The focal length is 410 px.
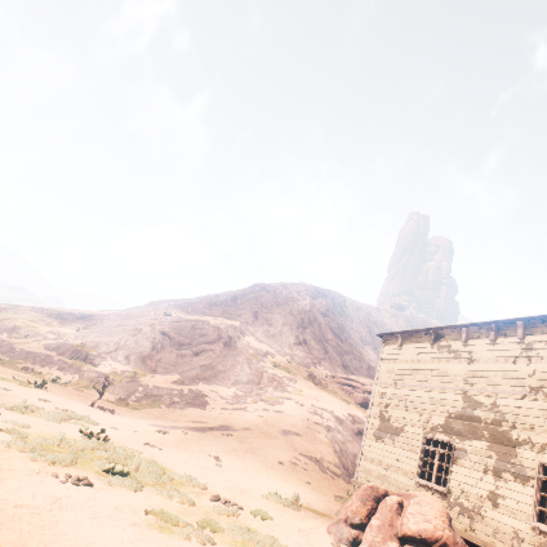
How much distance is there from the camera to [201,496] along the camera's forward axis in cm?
1063

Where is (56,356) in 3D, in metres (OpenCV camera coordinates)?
(-19.93, 7.61, 35.66)

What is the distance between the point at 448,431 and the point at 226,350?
3016 centimetres

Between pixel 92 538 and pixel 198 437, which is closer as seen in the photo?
pixel 92 538

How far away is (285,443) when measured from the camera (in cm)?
2315

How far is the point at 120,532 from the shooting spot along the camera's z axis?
21.3 ft

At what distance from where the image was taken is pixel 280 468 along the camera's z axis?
64.1 feet

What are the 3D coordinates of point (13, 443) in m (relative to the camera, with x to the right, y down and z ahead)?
(-6.21, 4.04, 9.11)

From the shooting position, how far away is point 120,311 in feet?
220

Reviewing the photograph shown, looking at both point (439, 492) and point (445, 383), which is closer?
point (439, 492)

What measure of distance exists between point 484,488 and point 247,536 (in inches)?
285

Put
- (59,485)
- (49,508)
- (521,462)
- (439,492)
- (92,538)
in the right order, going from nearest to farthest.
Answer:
(92,538)
(49,508)
(59,485)
(521,462)
(439,492)

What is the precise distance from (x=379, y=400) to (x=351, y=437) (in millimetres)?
13718

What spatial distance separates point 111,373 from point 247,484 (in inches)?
946

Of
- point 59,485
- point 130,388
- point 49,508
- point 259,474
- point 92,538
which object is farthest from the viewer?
point 130,388

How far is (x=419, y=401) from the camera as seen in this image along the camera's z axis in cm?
1509

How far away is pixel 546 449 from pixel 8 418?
1508cm

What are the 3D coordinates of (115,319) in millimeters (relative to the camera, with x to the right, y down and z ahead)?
(-22663, 6566, 56610)

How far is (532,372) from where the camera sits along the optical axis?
38.8 ft

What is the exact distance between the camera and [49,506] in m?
6.50

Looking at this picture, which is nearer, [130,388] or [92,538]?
[92,538]

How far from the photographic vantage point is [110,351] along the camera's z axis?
4018 cm

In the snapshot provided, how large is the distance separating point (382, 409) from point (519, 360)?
5937 millimetres
